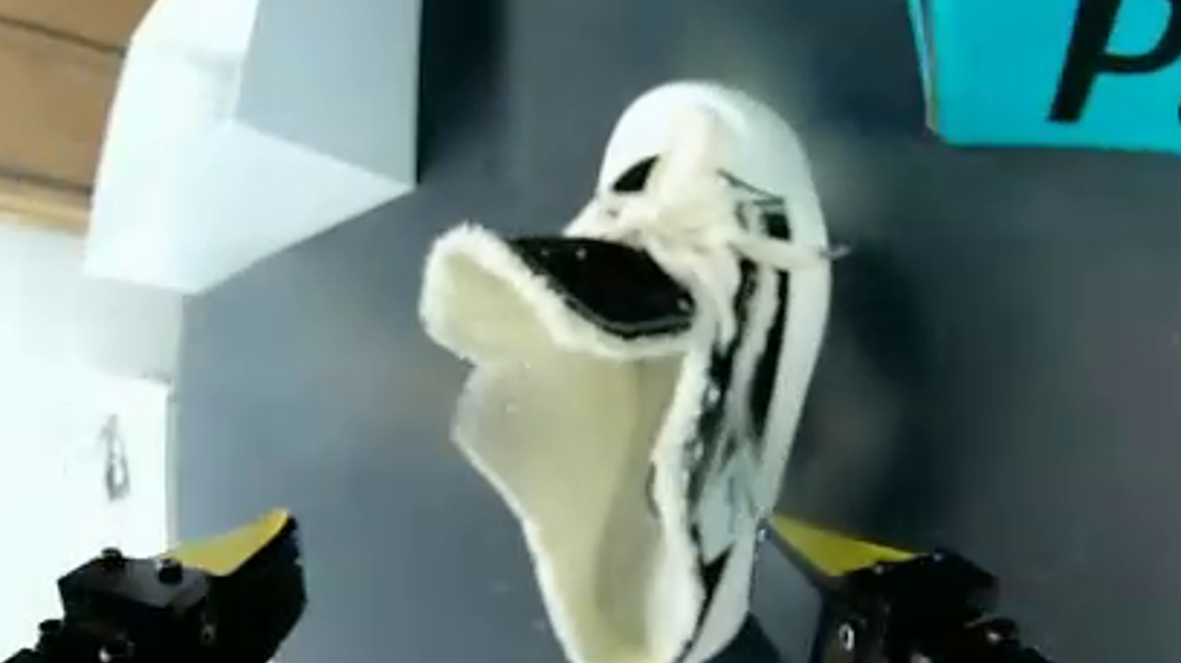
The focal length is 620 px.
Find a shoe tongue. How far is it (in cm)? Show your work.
Pixel: (609, 285)
Opposite edges: (511, 241), (690, 322)
Apparent span = √((690 - 511)² + (322 - 241)²) = 196 px
Real span ≈ 5.8 cm
Distance from the camera = focal length · real span / apparent span = 620 · 5.8 / 196 = 18.3 cm
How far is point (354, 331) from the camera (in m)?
0.431
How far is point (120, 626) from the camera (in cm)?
5.9
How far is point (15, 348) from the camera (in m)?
1.016
